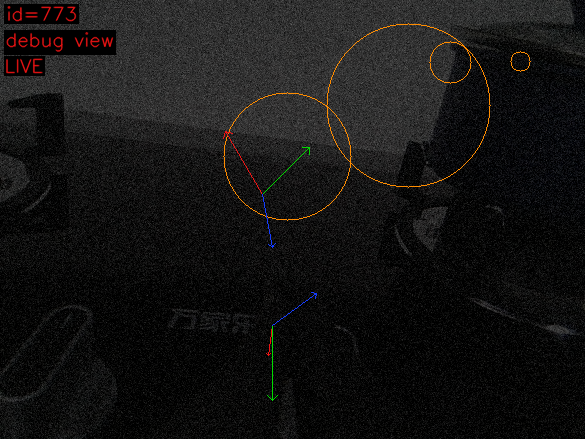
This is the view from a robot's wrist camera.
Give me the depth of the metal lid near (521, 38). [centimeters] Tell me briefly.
It's 23.9 centimetres away.
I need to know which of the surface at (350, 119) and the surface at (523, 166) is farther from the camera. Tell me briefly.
Probably the surface at (350, 119).
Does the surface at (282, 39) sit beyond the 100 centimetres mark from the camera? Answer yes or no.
No.
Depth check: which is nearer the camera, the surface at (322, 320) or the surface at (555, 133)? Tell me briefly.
It's the surface at (322, 320).
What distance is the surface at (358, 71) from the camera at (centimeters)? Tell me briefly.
The camera is 53.6 centimetres from the surface at (358, 71).
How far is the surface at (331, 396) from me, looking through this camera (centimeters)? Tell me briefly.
7.1 centimetres or so.
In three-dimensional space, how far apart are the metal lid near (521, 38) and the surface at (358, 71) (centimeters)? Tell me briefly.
approx 30.8 centimetres
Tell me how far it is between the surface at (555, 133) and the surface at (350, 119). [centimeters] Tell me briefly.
About 33.5 centimetres.
